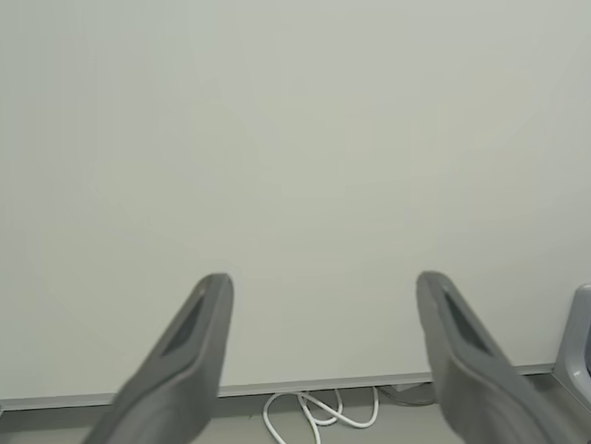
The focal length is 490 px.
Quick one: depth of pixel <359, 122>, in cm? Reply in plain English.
About 64.2 centimetres from the camera.
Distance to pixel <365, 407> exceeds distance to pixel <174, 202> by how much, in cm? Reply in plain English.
It's 17.3 centimetres farther away.
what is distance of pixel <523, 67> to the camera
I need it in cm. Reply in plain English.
Estimated at 63.5 centimetres.
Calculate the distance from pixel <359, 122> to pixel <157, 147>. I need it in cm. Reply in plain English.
That's roughly 25.7 centimetres.
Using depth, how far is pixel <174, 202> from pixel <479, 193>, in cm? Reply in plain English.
They're about 42.5 centimetres apart.
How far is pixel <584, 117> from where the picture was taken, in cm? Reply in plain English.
Pixel <584, 117> sits about 66.8 centimetres away.
